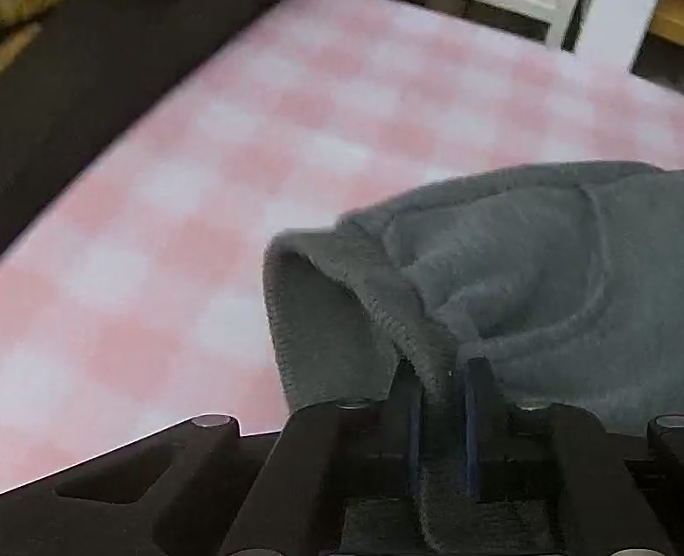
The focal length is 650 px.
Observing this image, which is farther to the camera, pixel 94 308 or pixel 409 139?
pixel 409 139

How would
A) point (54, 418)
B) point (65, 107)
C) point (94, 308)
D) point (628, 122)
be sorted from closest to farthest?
point (54, 418) < point (94, 308) < point (65, 107) < point (628, 122)

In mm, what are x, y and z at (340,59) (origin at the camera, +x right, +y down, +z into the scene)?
(-3, -119, 344)

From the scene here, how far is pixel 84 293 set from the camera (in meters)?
0.21

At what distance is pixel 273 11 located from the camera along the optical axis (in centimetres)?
37.5

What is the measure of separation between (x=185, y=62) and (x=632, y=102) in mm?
263

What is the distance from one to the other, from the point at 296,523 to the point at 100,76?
239 mm

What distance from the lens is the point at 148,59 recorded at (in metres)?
0.28

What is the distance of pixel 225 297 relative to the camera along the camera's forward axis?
0.22 meters

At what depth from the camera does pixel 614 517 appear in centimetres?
6.7

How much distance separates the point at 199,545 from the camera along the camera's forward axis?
75 mm

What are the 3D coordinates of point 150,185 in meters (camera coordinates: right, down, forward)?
(-0.079, -0.036, 0.256)

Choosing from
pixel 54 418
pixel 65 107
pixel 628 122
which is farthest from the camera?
pixel 628 122

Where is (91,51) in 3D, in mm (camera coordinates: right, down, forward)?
(-116, -97, 266)

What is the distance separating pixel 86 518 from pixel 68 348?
14.0 cm

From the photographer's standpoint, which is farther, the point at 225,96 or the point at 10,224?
the point at 225,96

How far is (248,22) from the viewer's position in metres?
0.35

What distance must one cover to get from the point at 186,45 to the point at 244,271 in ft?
0.46

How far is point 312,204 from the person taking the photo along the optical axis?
0.852 feet

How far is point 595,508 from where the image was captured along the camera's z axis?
69 millimetres

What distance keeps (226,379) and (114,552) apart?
13.5 centimetres

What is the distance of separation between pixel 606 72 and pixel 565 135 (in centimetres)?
9.9

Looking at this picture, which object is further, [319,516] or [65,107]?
[65,107]
